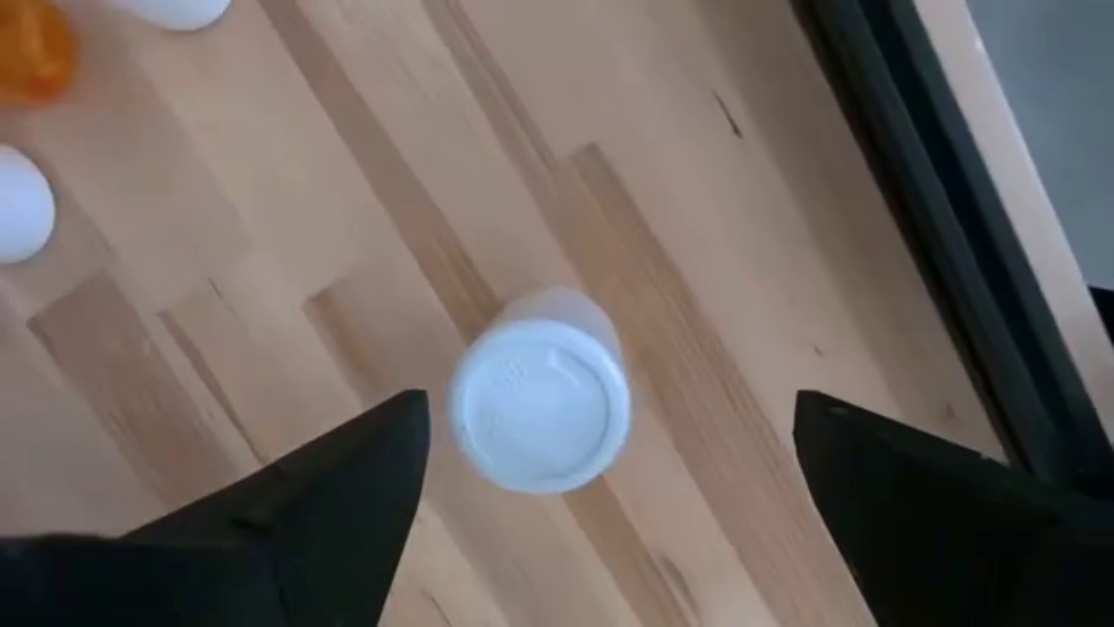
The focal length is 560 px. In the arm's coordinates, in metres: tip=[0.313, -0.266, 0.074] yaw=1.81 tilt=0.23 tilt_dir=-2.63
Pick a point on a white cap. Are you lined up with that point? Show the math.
White cap: at (540, 394)
Going straight down, the gripper lands at: (620, 398)
Error right in the picture ≈ -0.016 m
Error up in the picture ≈ 0.001 m
Picture right, in the arm's axes = (cos(yaw), sin(yaw)) = (cos(1.81), sin(1.81)) = (-0.237, 0.972)
Picture up, in the arm's axes = (-sin(yaw), cos(yaw)) = (-0.972, -0.237)
Move = error right × picture right + error up × picture up = -0.016 × (-0.237, 0.972) + 0.001 × (-0.972, -0.237) = (0.003, -0.016) m
Goal = tip + move = (0.313, -0.266) + (0.003, -0.016) = (0.316, -0.282) m
Length of the move = √(0.003² + (-0.016)²) = 0.016 m
Lined up (within 0.02 m)? 0.016 < 0.02, so yes
